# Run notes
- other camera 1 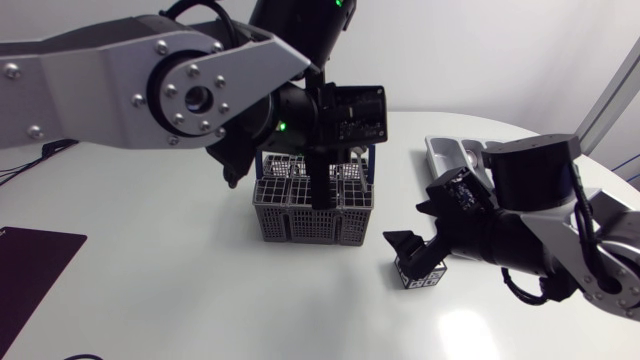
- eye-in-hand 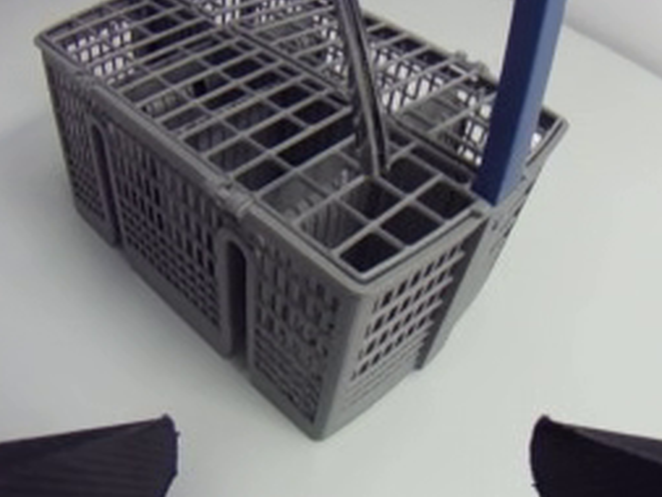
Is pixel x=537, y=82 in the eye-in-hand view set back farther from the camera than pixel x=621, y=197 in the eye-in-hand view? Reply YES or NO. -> NO
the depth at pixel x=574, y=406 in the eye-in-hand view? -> about 28.8 centimeters
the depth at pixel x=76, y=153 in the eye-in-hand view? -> about 29.0 centimeters
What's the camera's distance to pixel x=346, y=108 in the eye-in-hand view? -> about 23.0 centimeters
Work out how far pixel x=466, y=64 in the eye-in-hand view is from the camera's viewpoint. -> about 26.9 centimeters
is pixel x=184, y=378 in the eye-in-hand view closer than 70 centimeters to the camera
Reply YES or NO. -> YES
